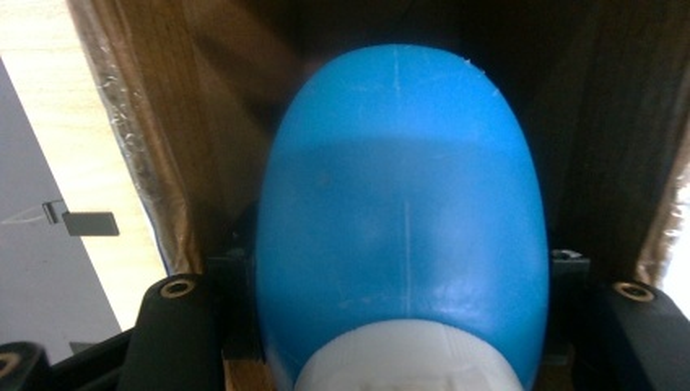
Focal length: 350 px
Q1. Which is the more faraway one, the point at x=36, y=290 or the bottle at x=402, y=219?
(A) the point at x=36, y=290
(B) the bottle at x=402, y=219
A1. A

Q2. Which is the more faraway one, the point at x=572, y=183 or the point at x=30, y=313?
(A) the point at x=572, y=183
(B) the point at x=30, y=313
A2. B

Q3. If I'm looking through this camera, how far away is the point at x=484, y=258?
(A) 0.125 meters
(B) 0.486 meters
(C) 0.247 meters
(D) 0.064 meters
A3. D

Q4. Tell me how far into the scene the point at x=594, y=95 sits, measured from the camera.
(A) 0.077 meters
(B) 0.039 meters
A4. A

Q5. Tell me how far it is between the point at x=147, y=43 and the bottle at x=402, y=219.
(A) 0.018 meters
(B) 0.010 meters
(C) 0.032 meters
(D) 0.058 meters
A5. D

Q6. What's the z-distance of the point at x=334, y=183 from the camera?
(A) 0.067 meters
(B) 0.105 meters
A6. A

